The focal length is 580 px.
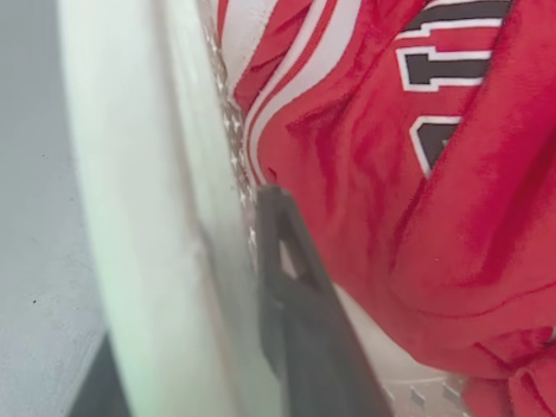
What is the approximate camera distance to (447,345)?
0.634 ft

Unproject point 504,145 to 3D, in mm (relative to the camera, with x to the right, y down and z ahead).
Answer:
(69, -20, 180)

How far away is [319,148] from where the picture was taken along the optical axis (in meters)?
0.21

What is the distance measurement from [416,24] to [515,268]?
0.271ft

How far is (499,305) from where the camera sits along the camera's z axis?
184mm

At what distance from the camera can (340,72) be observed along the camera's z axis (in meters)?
0.20

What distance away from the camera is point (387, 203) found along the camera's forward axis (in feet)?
0.65

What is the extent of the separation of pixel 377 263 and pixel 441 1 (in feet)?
0.29

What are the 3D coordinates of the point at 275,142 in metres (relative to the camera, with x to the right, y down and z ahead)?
(-0.001, -0.024, 0.207)

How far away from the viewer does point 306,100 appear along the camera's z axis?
0.20 meters

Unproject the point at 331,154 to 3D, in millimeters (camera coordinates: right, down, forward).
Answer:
(18, -19, 203)

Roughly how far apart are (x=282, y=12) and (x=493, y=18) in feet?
0.23

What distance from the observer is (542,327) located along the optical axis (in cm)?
18.3

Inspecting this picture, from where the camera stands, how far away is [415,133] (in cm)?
18.9

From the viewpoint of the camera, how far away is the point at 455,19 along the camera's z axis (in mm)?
183
